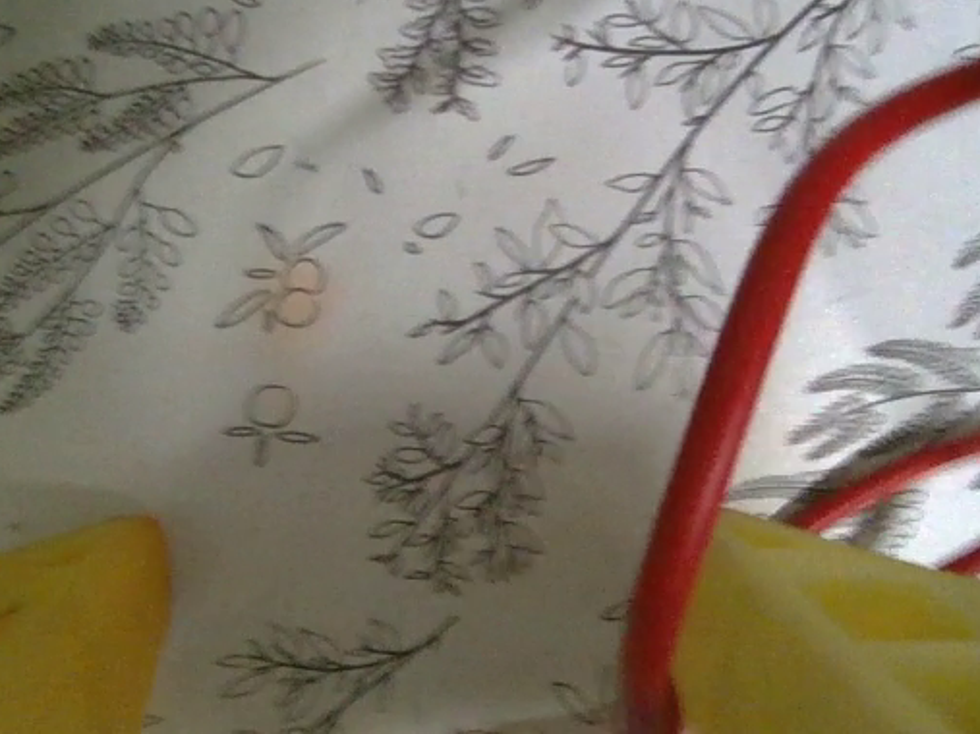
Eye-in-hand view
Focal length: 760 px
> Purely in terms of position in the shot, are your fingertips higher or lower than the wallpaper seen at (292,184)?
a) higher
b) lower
b
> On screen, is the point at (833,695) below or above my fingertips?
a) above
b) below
b
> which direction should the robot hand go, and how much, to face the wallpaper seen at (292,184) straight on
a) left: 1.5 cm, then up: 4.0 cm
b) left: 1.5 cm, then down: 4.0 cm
a
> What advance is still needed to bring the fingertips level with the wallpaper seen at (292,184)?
2.0 cm
